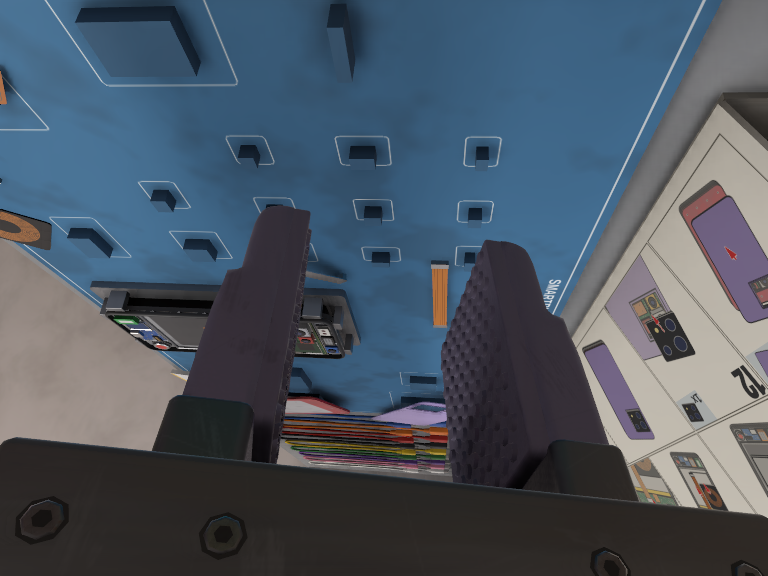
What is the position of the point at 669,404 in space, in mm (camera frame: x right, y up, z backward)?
(168, -69, -331)

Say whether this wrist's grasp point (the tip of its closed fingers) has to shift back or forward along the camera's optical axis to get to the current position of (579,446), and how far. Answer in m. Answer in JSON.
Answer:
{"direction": "back", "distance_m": 0.049}

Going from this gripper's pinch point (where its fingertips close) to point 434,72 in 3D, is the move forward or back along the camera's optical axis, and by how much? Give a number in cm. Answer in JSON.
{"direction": "forward", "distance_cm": 6.7}

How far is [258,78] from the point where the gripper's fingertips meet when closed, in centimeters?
11.8

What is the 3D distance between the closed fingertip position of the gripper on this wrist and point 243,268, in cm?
4.1

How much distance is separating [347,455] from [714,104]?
0.91 m

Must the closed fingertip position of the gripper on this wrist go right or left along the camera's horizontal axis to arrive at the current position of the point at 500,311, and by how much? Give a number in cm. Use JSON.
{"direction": "right", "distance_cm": 2.2}

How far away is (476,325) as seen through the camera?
0.381 feet

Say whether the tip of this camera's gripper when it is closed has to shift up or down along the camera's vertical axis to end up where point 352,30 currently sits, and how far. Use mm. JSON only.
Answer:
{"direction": "up", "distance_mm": 85}

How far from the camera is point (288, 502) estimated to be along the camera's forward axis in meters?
0.06

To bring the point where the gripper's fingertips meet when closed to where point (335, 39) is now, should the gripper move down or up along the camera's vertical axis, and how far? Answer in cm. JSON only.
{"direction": "up", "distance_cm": 7.8}

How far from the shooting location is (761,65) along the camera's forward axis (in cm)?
19.5

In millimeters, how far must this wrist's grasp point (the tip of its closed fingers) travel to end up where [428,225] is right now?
163

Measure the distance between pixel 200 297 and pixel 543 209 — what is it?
23.7 centimetres

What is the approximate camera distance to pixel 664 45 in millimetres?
181

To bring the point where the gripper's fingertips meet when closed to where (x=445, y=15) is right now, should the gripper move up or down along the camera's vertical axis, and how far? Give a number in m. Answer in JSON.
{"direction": "up", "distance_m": 0.086}

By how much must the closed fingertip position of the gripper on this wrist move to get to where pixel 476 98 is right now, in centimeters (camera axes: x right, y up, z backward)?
(3.5, 7.0, -7.7)

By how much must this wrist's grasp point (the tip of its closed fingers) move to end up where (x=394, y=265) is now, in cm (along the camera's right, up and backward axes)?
(0.6, 1.3, -20.1)

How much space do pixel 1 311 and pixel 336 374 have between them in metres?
1.32

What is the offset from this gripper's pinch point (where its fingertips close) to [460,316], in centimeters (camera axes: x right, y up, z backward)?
(1.8, -0.6, 0.3)
